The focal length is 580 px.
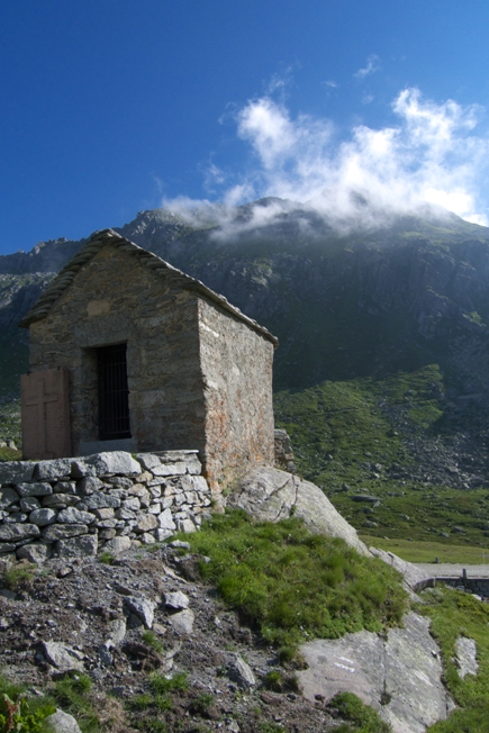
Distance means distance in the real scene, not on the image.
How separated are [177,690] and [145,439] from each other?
6130mm

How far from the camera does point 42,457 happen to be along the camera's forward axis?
1253cm

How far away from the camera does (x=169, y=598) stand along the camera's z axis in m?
7.50

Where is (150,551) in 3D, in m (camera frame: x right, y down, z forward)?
(-1.40, 2.75, 8.55)

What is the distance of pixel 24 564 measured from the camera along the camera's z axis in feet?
24.3

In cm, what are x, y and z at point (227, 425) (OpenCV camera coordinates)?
(-36, 127, 1241)

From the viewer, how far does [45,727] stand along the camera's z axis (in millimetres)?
4812

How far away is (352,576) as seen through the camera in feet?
33.0

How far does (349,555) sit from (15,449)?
10.2m

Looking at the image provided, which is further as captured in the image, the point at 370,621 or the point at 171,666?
the point at 370,621

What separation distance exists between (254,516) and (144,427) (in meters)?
2.85

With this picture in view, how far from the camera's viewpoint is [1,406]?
75.2m

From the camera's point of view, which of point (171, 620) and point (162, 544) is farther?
point (162, 544)

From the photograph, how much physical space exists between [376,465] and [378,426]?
10147mm

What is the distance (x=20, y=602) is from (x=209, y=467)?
497 centimetres

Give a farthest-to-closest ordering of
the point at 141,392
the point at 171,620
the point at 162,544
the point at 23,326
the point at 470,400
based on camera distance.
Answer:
the point at 470,400 > the point at 23,326 > the point at 141,392 > the point at 162,544 > the point at 171,620

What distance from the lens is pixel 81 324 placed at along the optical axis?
500 inches

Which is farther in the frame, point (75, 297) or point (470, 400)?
point (470, 400)

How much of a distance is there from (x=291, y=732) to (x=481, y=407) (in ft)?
259

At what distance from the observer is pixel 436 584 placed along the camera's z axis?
636 inches

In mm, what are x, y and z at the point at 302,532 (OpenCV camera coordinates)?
(1109, 3154, 10974)

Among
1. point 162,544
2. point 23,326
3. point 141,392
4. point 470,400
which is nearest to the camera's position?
point 162,544

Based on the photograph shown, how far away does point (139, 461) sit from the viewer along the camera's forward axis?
952cm
